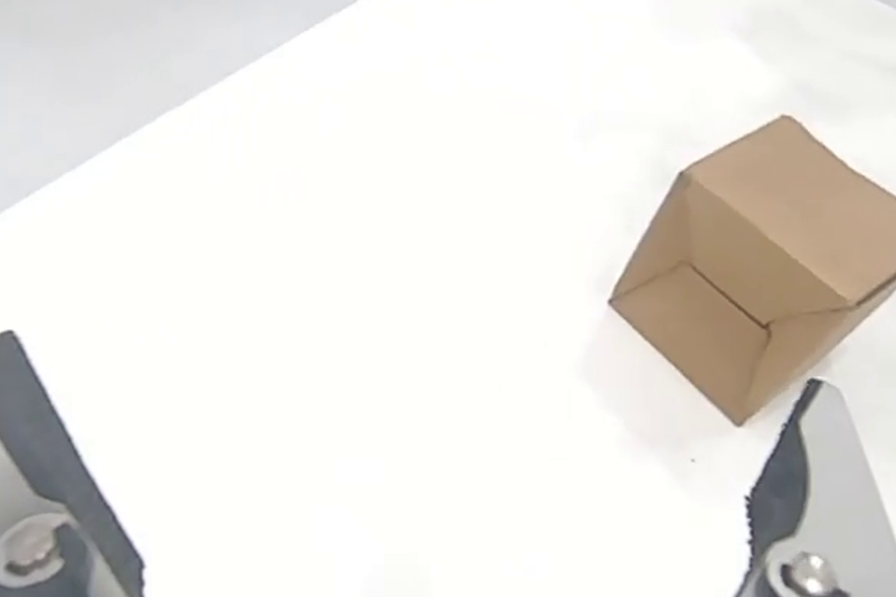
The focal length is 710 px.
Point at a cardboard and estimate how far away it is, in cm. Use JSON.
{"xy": [767, 252], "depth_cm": 25.6}
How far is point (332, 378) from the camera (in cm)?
27.8
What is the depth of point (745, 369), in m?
0.293
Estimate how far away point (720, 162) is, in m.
0.274
